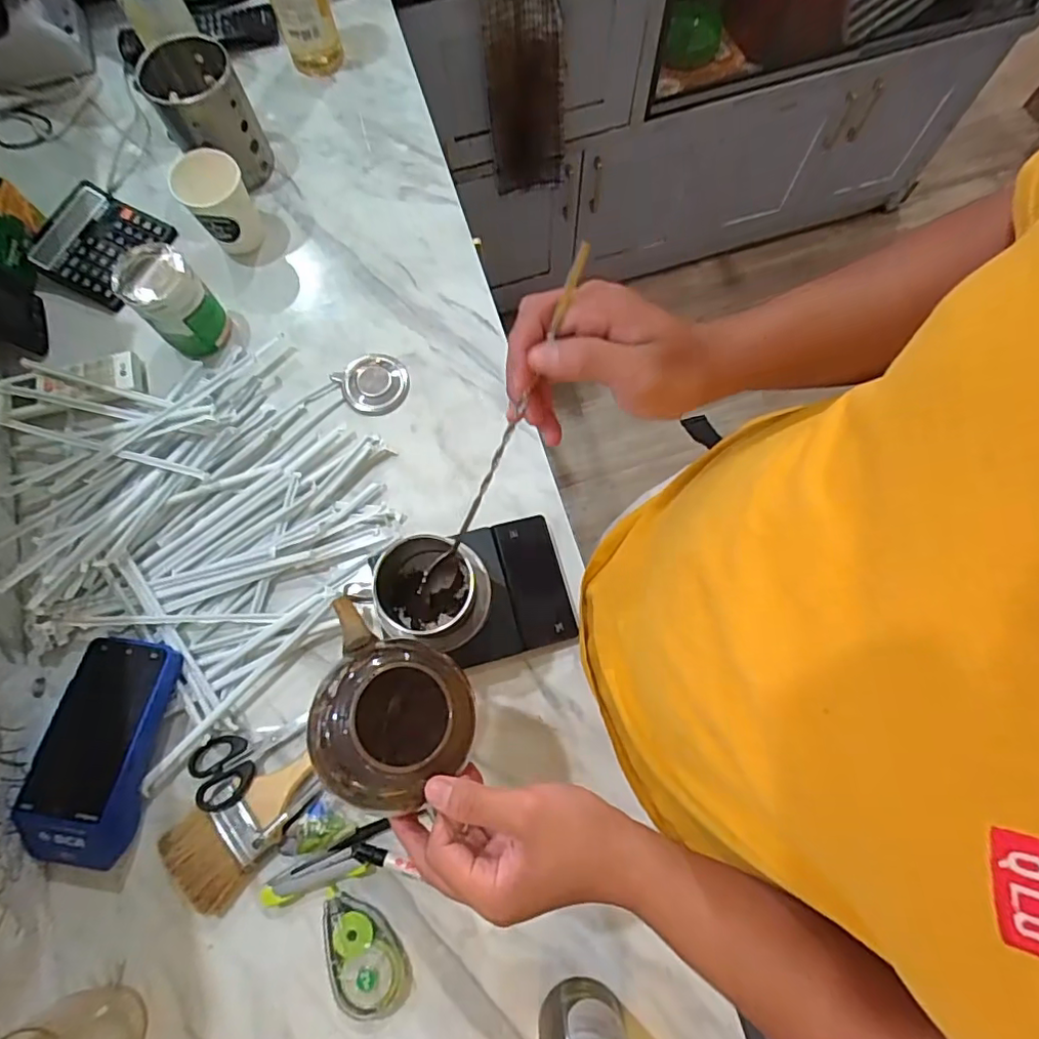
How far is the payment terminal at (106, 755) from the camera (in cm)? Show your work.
Edges: (124, 638), (63, 864)
Physical size ≈ 21.2 cm
Size in the image = √((124 − 63)² + (864 − 638)²) = 234 px
Focal length ≈ 590 px
Distance = focal length × physical size / size in the image = 590 × 21.2 / 234 = 53.5 cm
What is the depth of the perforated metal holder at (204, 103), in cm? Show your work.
Edges: (161, 42), (263, 185)
Physical size ≈ 21.0 cm
Size in the image = √((263 − 161)² + (185 − 42)²) = 176 px
Distance = focal length × physical size / size in the image = 590 × 21.0 / 176 = 70.4 cm
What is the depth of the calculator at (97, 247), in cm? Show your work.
Edges: (72, 190), (173, 243)
Physical size ≈ 13.9 cm
Size in the image = √((173 − 72)² + (243 − 190)²) = 114 px
Distance = focal length × physical size / size in the image = 590 × 13.9 / 114 = 71.9 cm
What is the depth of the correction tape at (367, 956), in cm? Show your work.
Edges: (344, 892), (363, 1021)
Physical size ≈ 11.5 cm
Size in the image = √((363 − 344)² + (1021 − 892)²) = 130 px
Distance = focal length × physical size / size in the image = 590 × 11.5 / 130 = 52.2 cm
